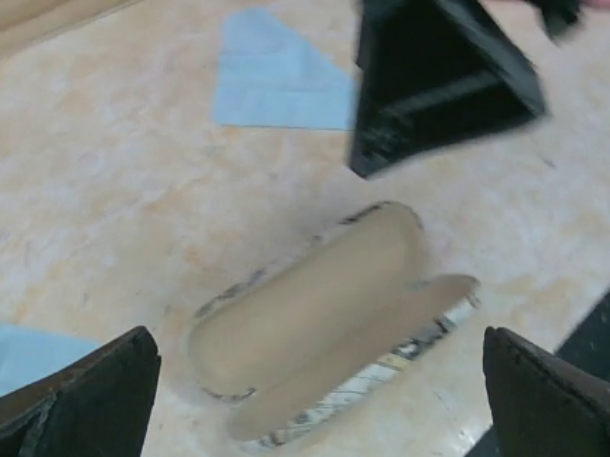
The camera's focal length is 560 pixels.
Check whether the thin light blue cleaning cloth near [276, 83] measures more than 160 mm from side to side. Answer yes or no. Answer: No
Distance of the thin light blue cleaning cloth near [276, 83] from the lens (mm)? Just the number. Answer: 440
